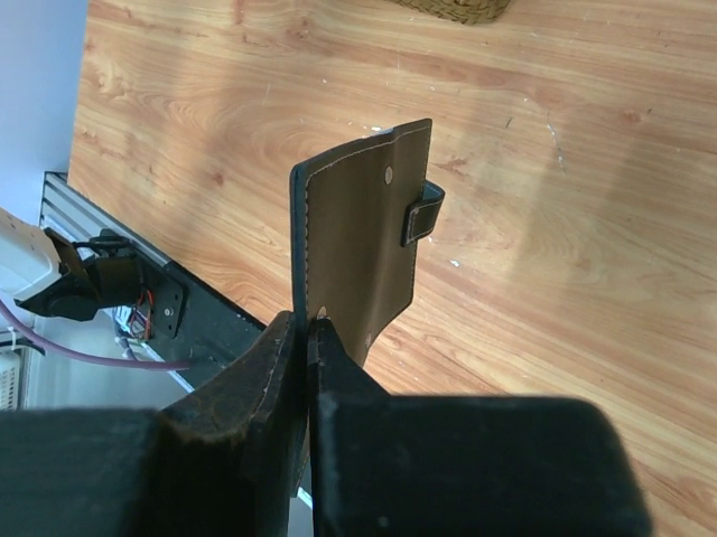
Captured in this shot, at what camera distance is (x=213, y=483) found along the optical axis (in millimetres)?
50

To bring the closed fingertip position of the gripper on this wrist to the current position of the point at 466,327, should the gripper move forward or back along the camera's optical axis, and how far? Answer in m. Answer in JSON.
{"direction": "forward", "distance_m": 0.210}

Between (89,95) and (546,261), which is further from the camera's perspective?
(89,95)

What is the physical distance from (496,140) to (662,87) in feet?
0.312

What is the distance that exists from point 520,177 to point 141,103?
1.540ft

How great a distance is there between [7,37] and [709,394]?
853 mm

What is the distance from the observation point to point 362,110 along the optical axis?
393 mm

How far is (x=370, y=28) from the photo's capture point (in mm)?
382

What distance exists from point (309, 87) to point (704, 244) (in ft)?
1.021

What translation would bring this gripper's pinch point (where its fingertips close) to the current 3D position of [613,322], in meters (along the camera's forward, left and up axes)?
(0.155, -0.172, -0.016)

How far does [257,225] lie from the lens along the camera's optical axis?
473 millimetres

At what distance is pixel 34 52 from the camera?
650mm

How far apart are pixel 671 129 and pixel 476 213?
12.0 centimetres

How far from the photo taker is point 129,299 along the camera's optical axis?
0.567m

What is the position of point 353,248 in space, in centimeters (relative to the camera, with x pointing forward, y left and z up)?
(15.0, 0.2, 0.6)

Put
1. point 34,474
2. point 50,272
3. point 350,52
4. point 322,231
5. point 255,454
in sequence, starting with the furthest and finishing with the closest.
point 50,272 → point 350,52 → point 322,231 → point 255,454 → point 34,474

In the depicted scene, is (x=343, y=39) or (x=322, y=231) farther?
(x=343, y=39)

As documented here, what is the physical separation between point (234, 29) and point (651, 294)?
42.8 cm

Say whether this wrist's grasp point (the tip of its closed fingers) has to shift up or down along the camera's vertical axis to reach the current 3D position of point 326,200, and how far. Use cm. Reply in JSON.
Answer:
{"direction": "up", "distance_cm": 3.5}

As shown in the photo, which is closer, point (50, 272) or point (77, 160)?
point (50, 272)

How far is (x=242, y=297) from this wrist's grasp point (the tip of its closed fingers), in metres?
0.360

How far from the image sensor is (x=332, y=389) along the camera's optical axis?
0.283 ft

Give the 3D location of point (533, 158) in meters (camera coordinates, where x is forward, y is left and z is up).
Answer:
(0.322, -0.114, 0.072)

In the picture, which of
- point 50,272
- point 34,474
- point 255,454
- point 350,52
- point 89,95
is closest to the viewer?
point 34,474

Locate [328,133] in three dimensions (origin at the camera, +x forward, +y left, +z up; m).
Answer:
(0.414, 0.026, 0.117)

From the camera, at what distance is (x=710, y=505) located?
0.285 meters

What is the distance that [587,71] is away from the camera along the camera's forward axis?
0.986 feet
